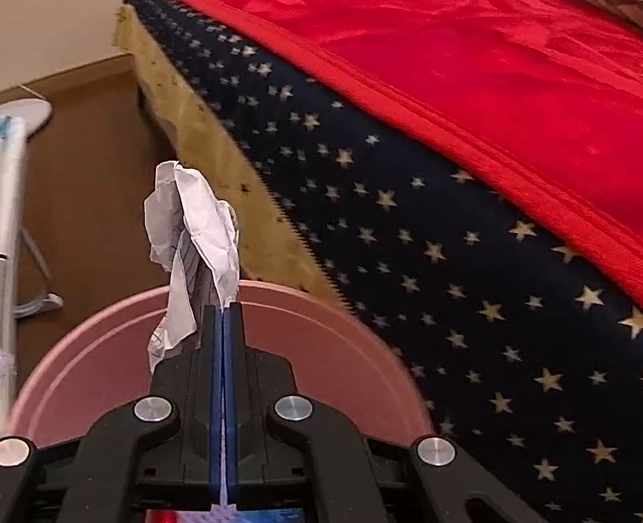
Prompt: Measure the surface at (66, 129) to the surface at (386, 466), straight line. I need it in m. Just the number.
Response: 1.408

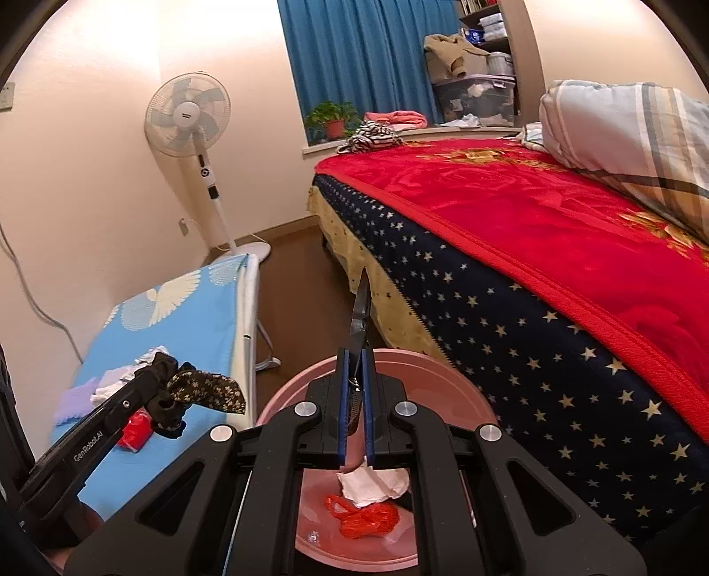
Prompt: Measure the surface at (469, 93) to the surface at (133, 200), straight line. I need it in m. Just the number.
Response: 2.279

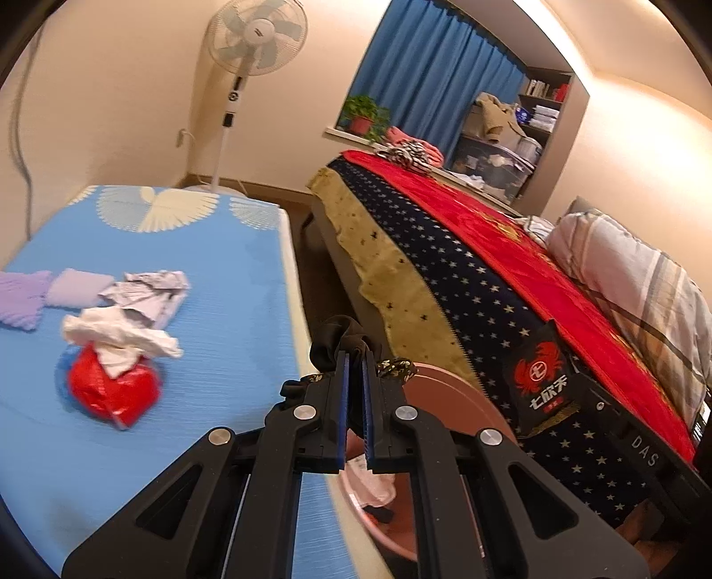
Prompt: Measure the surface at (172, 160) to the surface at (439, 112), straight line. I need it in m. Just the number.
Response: 2.127

